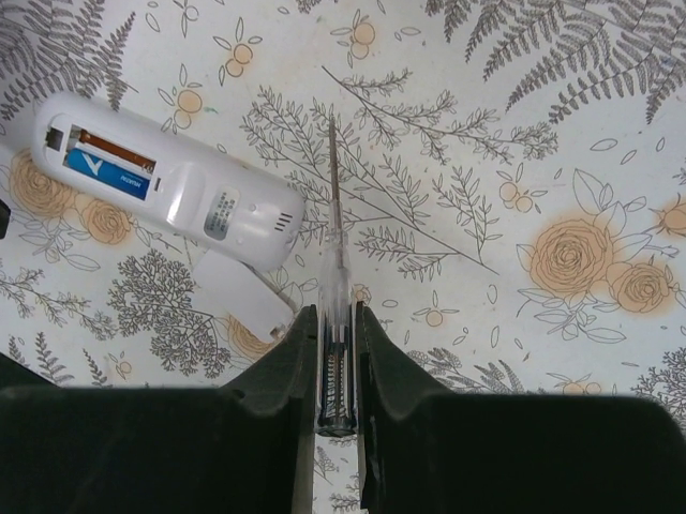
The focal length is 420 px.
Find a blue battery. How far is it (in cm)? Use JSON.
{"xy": [89, 165], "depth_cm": 20.7}
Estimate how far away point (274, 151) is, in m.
0.218
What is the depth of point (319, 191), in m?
0.221
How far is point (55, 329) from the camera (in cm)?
25.4
